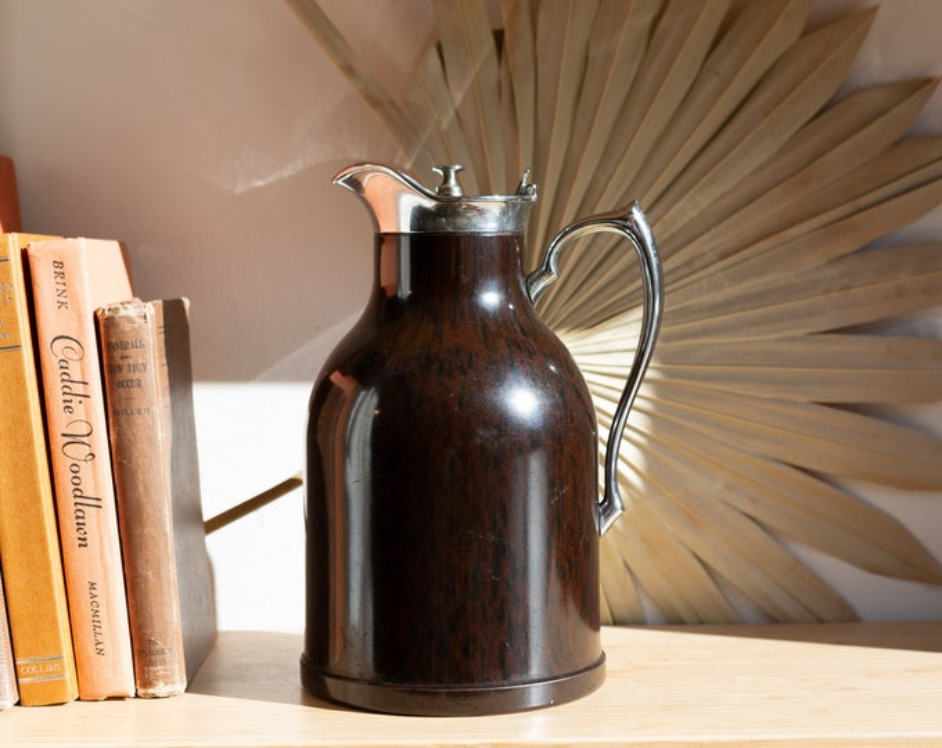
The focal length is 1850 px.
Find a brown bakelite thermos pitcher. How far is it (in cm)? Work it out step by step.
Location: (459, 464)
Edges: (442, 714), (459, 169)
Size in pixels = √((459 − 442)² + (714 − 169)²) = 545 px
Physical size ≈ 24.5 cm
Distance = focal length × physical size / size in pixels = 1850 × 24.5 / 545 = 83.2 cm
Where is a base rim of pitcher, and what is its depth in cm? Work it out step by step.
Location: (450, 694)
Edges: (309, 691), (603, 680)
Size in pixels = √((603 − 309)² + (691 − 680)²) = 294 px
Physical size ≈ 13.2 cm
Distance = focal length × physical size / size in pixels = 1850 × 13.2 / 294 = 83.1 cm
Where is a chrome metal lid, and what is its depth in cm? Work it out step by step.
Location: (435, 204)
Edges: (334, 183), (527, 214)
Size in pixels = √((527 − 334)² + (214 − 183)²) = 195 px
Physical size ≈ 8.9 cm
Distance = focal length × physical size / size in pixels = 1850 × 8.9 / 195 = 84.4 cm
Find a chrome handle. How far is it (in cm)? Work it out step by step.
Location: (646, 338)
Edges: (610, 214), (612, 524)
Size in pixels = √((612 − 610)² + (524 − 214)²) = 310 px
Physical size ≈ 14.6 cm
Distance = focal length × physical size / size in pixels = 1850 × 14.6 / 310 = 87.1 cm
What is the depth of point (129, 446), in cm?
85.8
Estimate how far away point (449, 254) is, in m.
0.844
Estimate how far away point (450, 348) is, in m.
0.829
